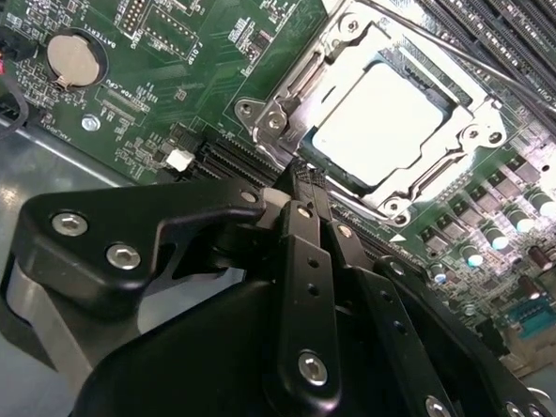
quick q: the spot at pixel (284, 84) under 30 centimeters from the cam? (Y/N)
Y

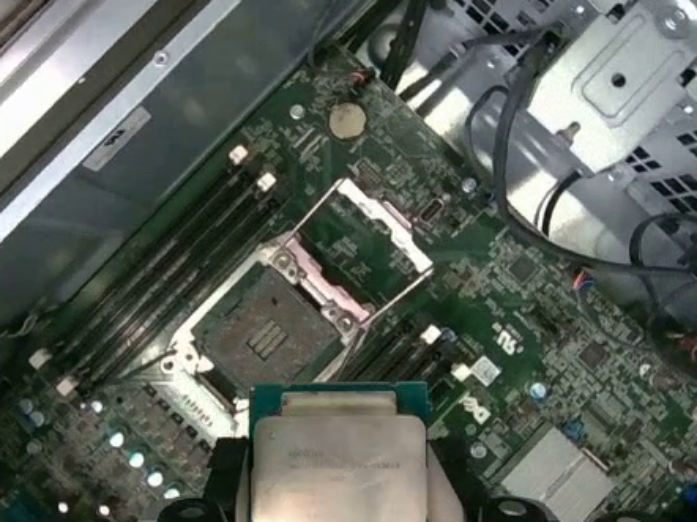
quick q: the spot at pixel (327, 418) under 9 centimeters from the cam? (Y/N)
N

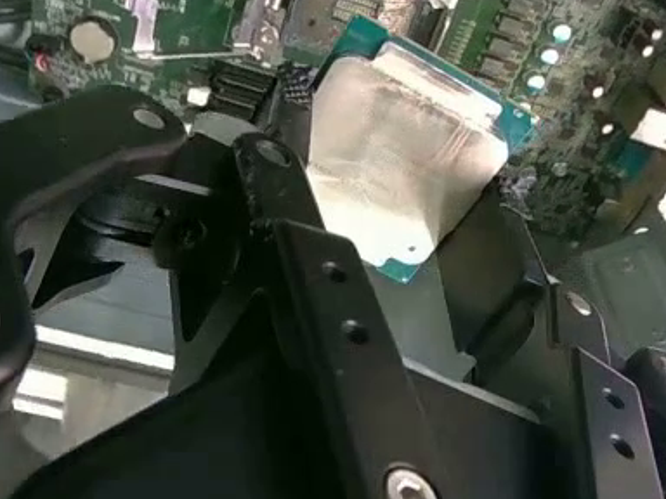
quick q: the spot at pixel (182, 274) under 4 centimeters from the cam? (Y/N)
N

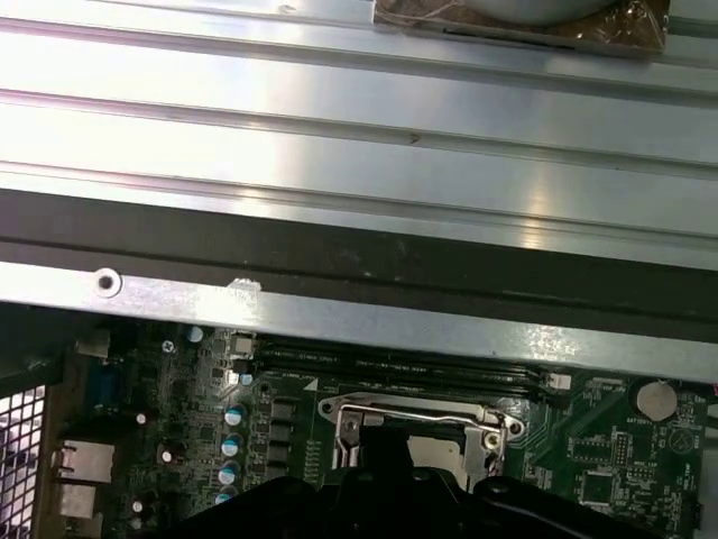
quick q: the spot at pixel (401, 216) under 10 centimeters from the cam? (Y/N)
N

